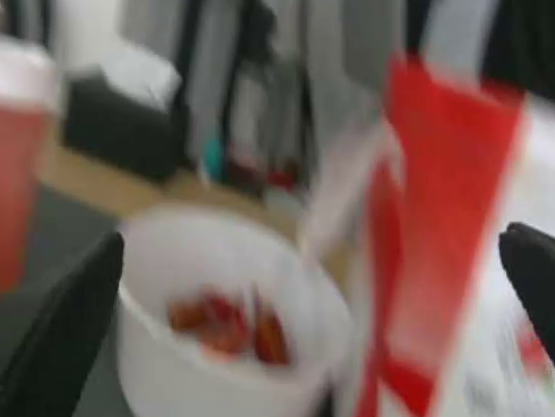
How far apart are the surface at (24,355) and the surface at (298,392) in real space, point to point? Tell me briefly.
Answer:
It comes to 31.7 cm.
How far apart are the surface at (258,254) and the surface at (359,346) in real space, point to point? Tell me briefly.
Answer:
It comes to 20.1 cm.
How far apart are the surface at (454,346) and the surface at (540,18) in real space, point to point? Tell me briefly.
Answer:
It comes to 90.6 cm.
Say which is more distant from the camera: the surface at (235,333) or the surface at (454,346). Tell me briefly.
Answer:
That's the surface at (235,333).
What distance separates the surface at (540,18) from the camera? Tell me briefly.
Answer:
That's 98.3 cm.
